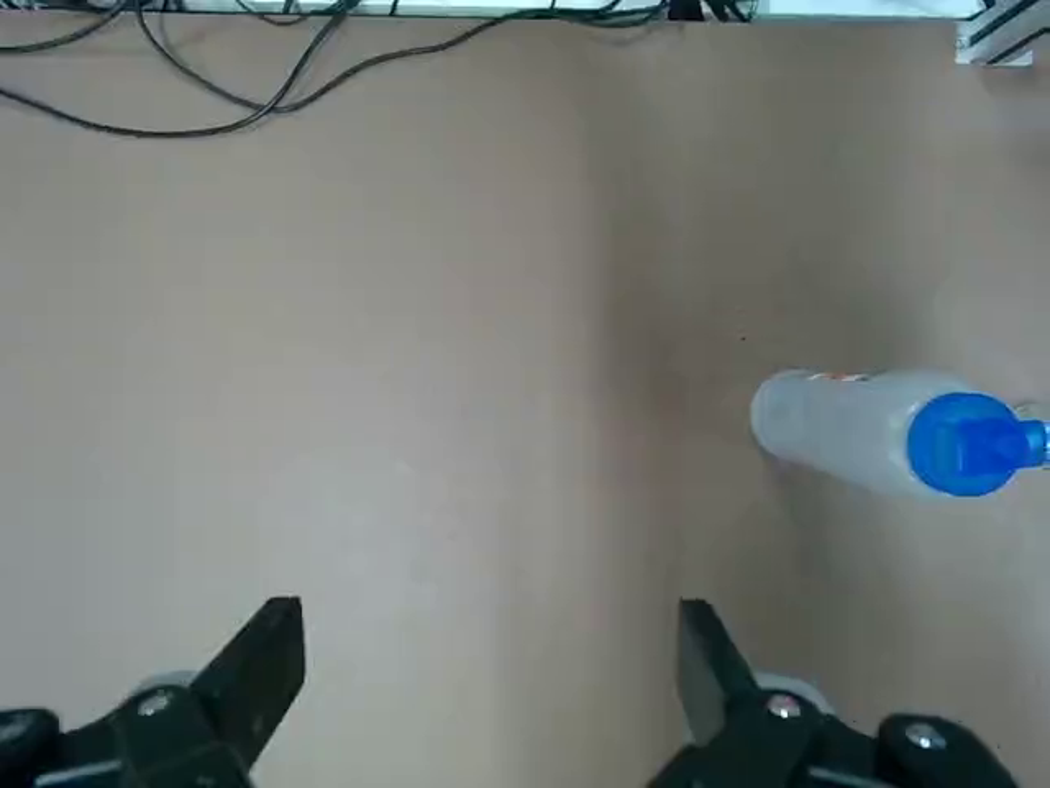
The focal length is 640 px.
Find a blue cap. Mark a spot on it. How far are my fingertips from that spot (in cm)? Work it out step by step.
Where the fingertips would meet: at (494, 609), depth ≈ 15.6 cm
Blue cap: at (968, 442), depth ≈ 37.7 cm
Ahead = object depth - fingertip depth = 37.7 - 15.6 = 22.1 cm
Right of the fingertips ≈ 27.2 cm
Down from the fingertips ≈ -2.7 cm
Total distance = √(ahead² + right² + down²) = √(22.1² + 27.2² + (-2.7)²) = 35.2 cm
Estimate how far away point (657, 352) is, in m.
0.610
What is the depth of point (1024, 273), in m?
0.614
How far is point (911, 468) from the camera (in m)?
0.399
